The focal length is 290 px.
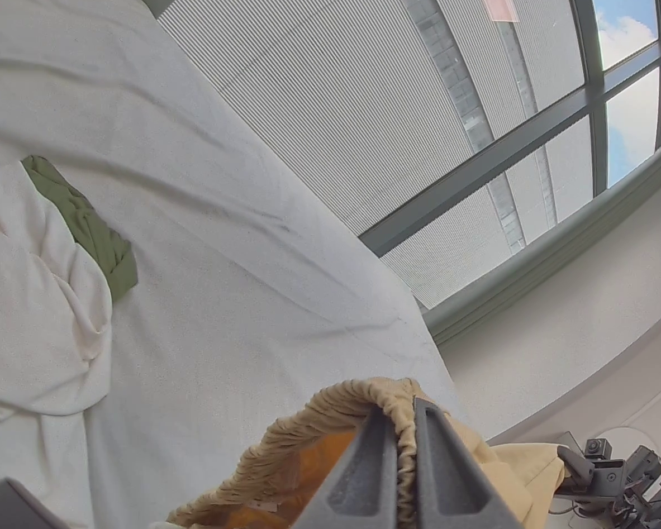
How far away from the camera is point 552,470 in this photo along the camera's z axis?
0.195 meters

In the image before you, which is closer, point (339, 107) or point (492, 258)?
point (339, 107)

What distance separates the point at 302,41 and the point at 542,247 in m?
1.786

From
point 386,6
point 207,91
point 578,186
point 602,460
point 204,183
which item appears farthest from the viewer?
point 578,186

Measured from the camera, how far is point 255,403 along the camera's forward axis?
342 millimetres

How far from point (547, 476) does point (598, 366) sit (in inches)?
74.58

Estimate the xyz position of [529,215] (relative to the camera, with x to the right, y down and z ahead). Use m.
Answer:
(1.249, -0.314, 1.538)

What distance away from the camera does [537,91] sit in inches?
43.42

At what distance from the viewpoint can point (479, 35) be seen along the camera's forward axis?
3.041 feet

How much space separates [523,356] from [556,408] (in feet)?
1.983

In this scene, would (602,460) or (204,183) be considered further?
(204,183)

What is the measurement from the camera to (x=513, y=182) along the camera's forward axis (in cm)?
136.6

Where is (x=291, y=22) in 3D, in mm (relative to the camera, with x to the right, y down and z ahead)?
(-185, -855, 861)

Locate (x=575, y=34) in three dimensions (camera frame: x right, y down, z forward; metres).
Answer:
(1.191, -1.218, 0.876)

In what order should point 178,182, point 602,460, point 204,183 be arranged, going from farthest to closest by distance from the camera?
1. point 204,183
2. point 178,182
3. point 602,460

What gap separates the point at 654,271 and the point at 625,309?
389 mm

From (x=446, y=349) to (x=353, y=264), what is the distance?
4.439ft

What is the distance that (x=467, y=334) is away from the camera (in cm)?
191.1

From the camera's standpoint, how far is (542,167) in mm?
1328

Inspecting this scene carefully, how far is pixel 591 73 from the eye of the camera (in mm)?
981

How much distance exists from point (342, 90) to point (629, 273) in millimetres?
2185

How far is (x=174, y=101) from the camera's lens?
22.59 inches

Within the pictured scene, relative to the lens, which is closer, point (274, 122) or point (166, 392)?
point (166, 392)
